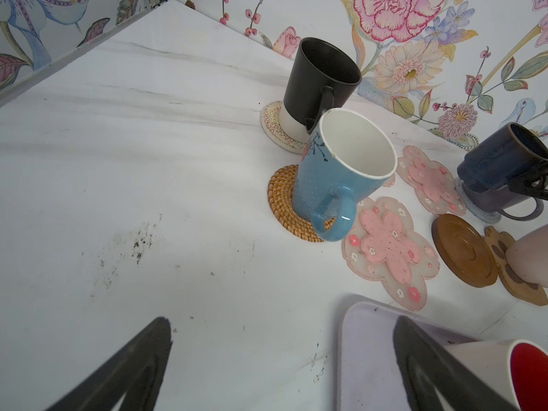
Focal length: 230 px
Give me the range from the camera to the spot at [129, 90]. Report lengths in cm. 29.4 centimeters.
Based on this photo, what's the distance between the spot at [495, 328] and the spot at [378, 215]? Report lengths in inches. 7.9 inches.
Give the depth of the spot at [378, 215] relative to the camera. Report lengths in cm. 32.9 centimeters.
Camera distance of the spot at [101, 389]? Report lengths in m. 0.063 meters.
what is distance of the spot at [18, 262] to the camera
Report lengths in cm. 17.8 centimeters.
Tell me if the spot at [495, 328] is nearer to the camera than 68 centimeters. Yes.
